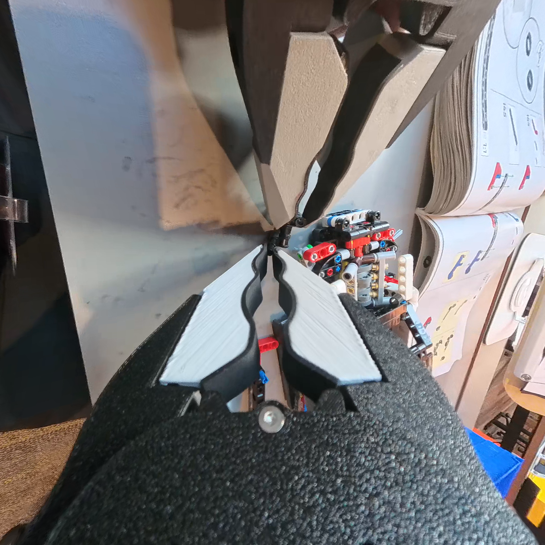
How much further away from here is the surface at column 273, row 227 than the surface at column 313, row 49? [inches]
Behind the surface at column 313, row 49, at a greater camera distance, sits the surface at column 273, row 227, by 3.8 inches.
Looking at this photo, what's the depth of the surface at column 21, row 216? [inches]
The surface at column 21, row 216 is at a depth of 4.1 inches.
dist the surface at column 21, row 216 to the surface at column 313, row 49? [inches]
The distance of the surface at column 21, row 216 from the surface at column 313, row 49 is about 5.4 inches.
Who's farther from the camera here, the surface at column 500, row 74 or the surface at column 476, row 257?
Of the surface at column 500, row 74 and the surface at column 476, row 257, the more distant from the viewpoint is the surface at column 476, row 257.
What distance is the surface at column 375, row 26 from the camera at? [inches]
From the viewpoint of this photo, the surface at column 375, row 26 is 3.4 inches away.
Tell me the distance from the camera to the surface at column 39, row 240. [inches]
The surface at column 39, row 240 is at a depth of 4.3 inches.
Q: distance between the surface at column 39, row 240 and the surface at column 500, row 74? [inches]
The distance from the surface at column 39, row 240 to the surface at column 500, row 74 is 14.5 inches.
